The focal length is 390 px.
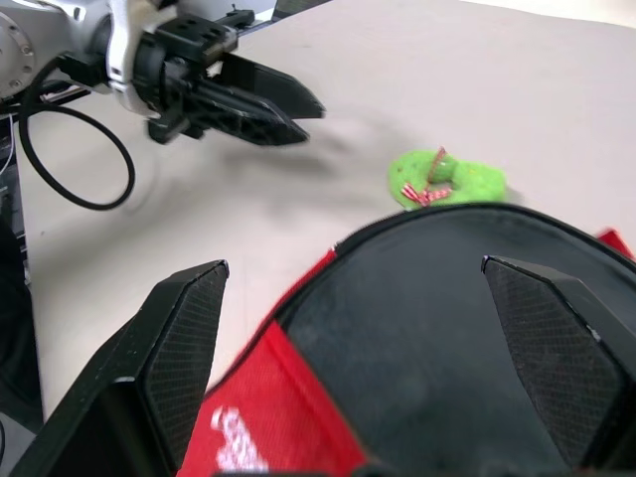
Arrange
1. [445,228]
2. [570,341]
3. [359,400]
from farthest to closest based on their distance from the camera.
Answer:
[445,228] → [359,400] → [570,341]

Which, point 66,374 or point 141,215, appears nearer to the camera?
point 66,374

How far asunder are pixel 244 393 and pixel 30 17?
0.252 meters

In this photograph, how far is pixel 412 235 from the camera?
236mm

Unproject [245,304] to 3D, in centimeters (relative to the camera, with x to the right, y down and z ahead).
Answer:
(-4.1, 4.0, 23.3)

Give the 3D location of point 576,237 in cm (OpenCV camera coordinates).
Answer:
(14.6, -0.1, 21.4)

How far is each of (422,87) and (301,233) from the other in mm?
226

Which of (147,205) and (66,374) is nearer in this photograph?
(66,374)

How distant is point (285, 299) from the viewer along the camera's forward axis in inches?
8.22

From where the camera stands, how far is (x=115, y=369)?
60mm

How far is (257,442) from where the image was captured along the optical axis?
159 mm

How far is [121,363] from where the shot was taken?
0.201 ft

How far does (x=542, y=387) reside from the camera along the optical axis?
78 mm

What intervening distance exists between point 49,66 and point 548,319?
0.988ft

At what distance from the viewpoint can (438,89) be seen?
0.384m

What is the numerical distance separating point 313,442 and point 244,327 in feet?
0.275

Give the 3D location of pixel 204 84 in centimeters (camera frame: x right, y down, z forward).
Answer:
(-6.8, -9.4, 23.7)

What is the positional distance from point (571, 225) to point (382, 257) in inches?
4.79

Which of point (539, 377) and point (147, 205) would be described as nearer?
point (539, 377)

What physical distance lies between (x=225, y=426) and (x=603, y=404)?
147mm

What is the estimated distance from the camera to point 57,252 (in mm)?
295

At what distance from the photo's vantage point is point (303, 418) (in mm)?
161

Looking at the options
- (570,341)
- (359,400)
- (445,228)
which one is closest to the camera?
(570,341)
